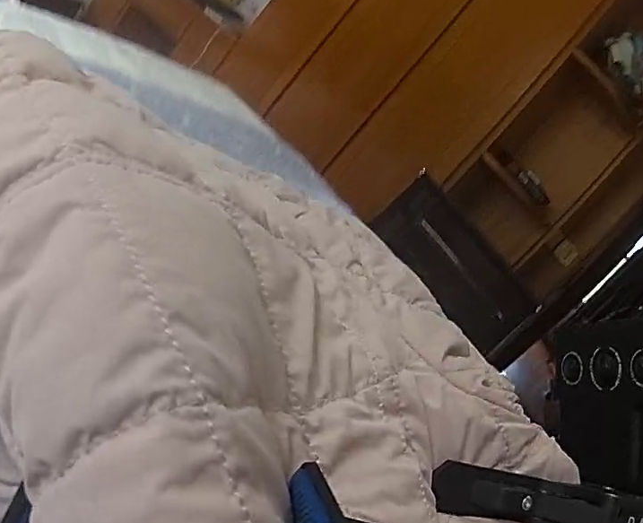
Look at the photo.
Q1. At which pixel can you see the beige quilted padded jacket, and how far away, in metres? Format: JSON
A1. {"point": [135, 300], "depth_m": 0.09}

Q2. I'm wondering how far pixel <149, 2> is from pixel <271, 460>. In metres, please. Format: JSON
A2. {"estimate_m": 2.92}

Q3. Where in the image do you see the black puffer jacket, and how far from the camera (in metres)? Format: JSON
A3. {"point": null, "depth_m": null}

